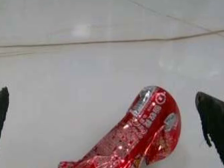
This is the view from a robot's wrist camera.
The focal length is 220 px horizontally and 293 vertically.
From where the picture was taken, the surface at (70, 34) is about 402 millimeters away.
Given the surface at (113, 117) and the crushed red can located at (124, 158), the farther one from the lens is the surface at (113, 117).
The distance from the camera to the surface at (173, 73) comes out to 332 millimeters.
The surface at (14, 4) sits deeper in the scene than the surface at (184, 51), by 128 millimeters.
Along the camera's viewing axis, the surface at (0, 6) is 486 millimeters out.
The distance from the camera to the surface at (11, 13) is 464 millimeters.
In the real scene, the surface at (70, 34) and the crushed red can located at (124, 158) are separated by 270 millimeters, point to point.
